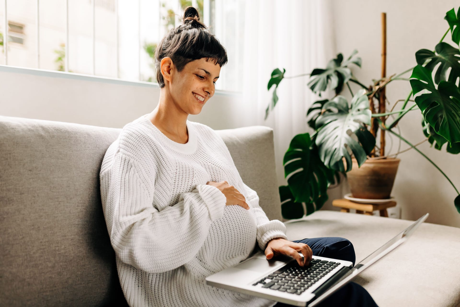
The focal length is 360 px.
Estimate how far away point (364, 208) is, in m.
2.113
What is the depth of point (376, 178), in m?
2.035
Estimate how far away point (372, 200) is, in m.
2.051
